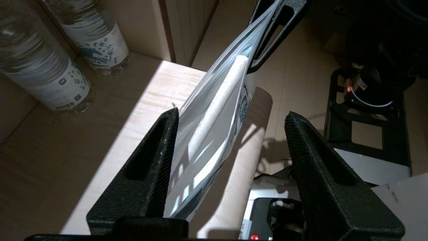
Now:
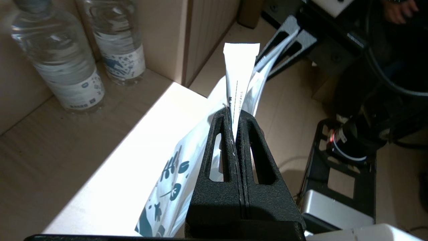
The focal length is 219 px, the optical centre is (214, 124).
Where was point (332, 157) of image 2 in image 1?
[353, 109]
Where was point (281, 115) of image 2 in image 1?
[291, 77]
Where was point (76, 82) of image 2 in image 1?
[51, 79]
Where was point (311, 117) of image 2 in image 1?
[323, 71]
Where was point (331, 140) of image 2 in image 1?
[348, 90]
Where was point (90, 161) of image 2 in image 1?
[90, 161]
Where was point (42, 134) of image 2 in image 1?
[37, 142]
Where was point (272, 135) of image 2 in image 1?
[284, 99]
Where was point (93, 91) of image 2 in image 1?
[75, 86]
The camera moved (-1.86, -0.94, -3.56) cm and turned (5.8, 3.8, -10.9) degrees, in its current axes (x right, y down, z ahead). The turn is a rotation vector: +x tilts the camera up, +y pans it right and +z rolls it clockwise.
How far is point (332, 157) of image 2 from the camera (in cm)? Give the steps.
Same point in image 1: (353, 109)
Lens distortion: small
Without the rotation = (353, 109) rotated by (-5.8, -3.8, 10.9) degrees = (332, 156)
Parallax in y = 156 - 157 = -1 px, too small to triangulate
Estimated depth ≈ 51.3 cm
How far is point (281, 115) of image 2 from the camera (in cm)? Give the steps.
Same point in image 1: (291, 77)
Lens distortion: small
Without the rotation = (291, 77) rotated by (-5.8, -3.8, 10.9) degrees = (279, 114)
Parallax in x = 279 - 281 = -2 px, too small to triangulate
Estimated depth ≈ 140.6 cm
